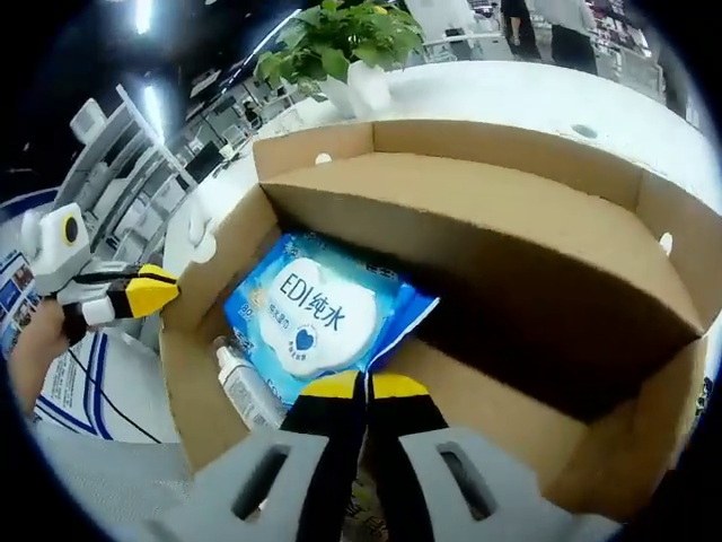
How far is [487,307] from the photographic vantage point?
9.8cm

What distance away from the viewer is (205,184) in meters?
0.986

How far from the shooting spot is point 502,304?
3.48 inches

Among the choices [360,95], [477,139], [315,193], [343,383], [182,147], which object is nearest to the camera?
[343,383]

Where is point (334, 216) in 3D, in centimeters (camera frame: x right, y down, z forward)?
(-1.6, -3.0, 13.9)

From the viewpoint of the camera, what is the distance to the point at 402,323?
0.114m

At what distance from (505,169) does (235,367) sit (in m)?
0.267

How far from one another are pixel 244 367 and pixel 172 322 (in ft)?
0.274

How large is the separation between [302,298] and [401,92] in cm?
61.5

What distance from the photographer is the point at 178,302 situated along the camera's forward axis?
0.529 ft

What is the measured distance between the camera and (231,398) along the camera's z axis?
134 millimetres

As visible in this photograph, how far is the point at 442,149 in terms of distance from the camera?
0.679ft

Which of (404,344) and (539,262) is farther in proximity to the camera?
(404,344)

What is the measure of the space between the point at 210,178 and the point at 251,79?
5.662 meters

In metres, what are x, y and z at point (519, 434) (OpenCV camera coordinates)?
(0.085, 0.090, 0.082)

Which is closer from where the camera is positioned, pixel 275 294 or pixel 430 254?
pixel 430 254

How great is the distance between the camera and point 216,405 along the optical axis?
11.8cm

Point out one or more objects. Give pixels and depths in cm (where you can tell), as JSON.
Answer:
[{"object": "white bottle", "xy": [241, 383], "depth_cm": 13.8}, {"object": "potted plant", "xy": [343, 46]}, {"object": "open cardboard shoe box", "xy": [485, 243], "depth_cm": 7.4}]
